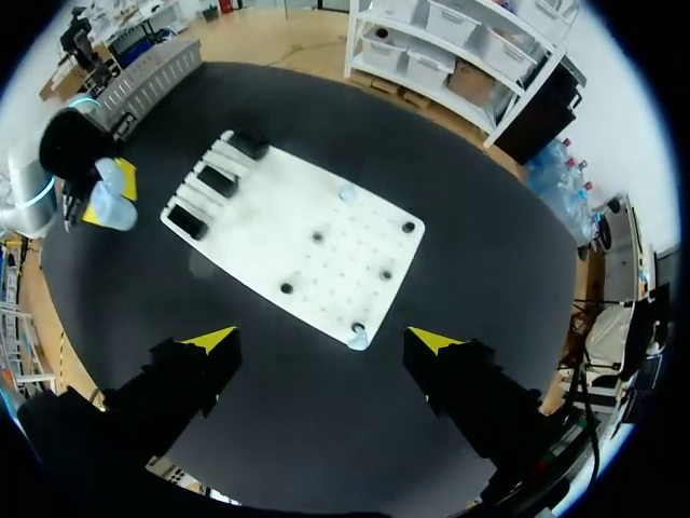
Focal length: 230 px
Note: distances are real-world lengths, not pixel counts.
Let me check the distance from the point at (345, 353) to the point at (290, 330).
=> around 6.1 centimeters
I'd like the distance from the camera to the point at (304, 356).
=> around 21.5 centimeters
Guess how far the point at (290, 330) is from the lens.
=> around 22.0 centimeters
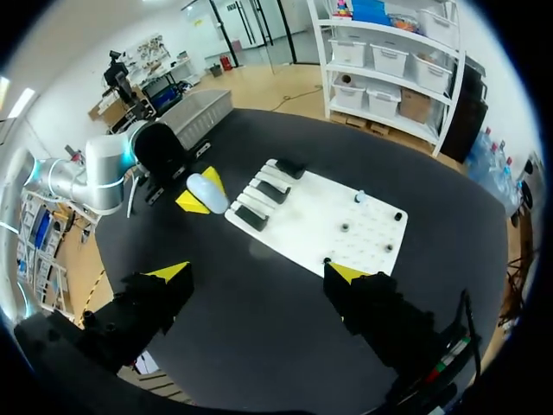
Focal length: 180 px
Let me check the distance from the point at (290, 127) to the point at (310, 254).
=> around 32.7 centimeters
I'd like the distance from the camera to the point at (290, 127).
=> around 44.3 centimeters
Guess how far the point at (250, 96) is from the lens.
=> around 230.0 centimeters
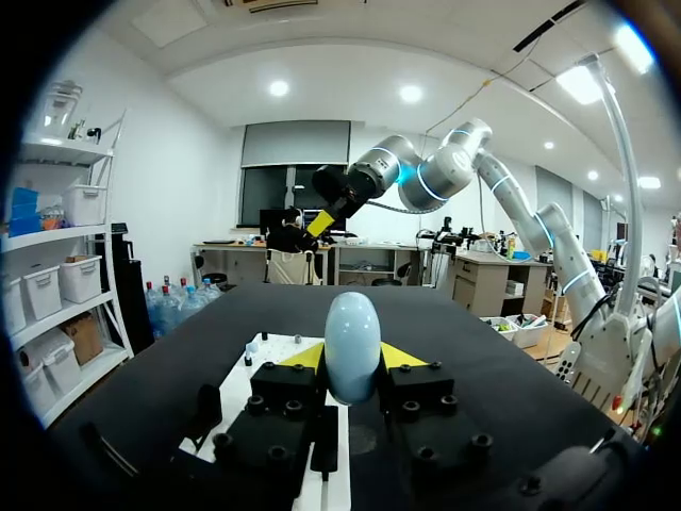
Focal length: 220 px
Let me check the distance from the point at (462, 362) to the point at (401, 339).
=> around 12.3 centimeters
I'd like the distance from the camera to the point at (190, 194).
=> around 207.1 centimeters
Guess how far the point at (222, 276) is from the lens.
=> around 210.0 centimeters
